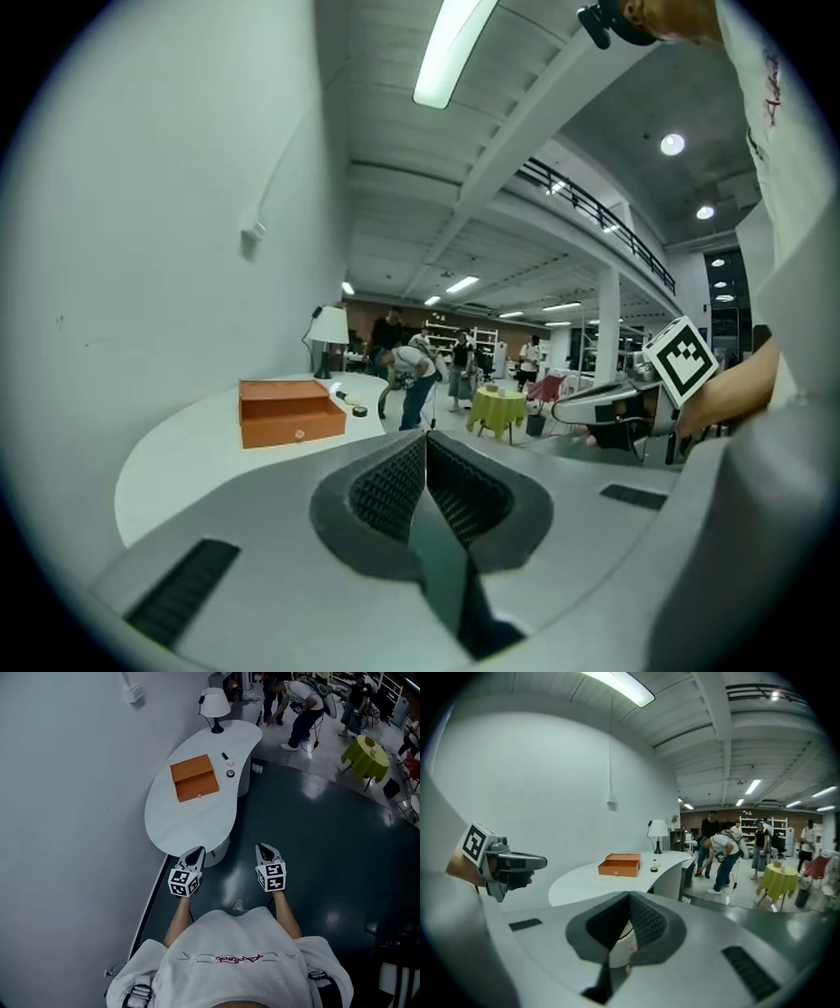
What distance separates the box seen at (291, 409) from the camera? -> 0.46 metres
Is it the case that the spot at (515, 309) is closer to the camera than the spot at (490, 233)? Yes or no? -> no
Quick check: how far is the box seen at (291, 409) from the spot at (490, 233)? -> 3.02 metres
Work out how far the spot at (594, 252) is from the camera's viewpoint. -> 2.12 metres
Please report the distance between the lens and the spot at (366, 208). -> 2.30 metres
